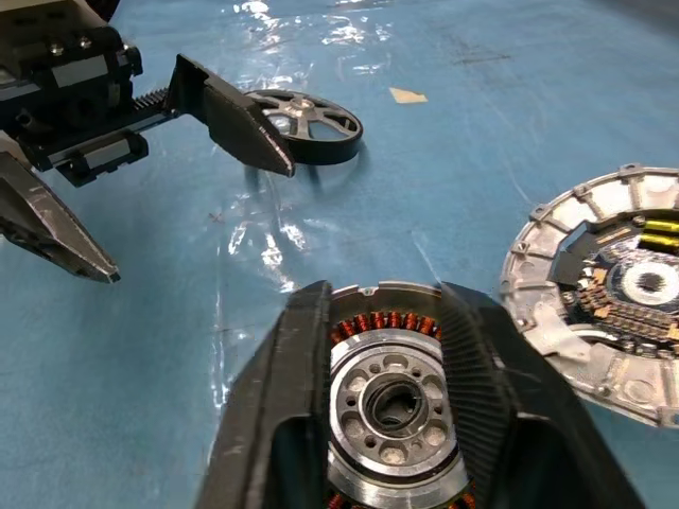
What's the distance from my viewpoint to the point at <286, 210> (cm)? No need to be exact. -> approximately 24 centimetres
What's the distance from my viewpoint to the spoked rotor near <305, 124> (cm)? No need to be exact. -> approximately 25 centimetres
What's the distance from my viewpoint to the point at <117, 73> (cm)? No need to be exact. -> approximately 16 centimetres
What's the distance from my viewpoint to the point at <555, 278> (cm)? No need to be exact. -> approximately 15 centimetres
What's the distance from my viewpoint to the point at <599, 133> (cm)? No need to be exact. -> approximately 30 centimetres
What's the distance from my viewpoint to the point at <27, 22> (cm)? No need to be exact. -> approximately 15 centimetres
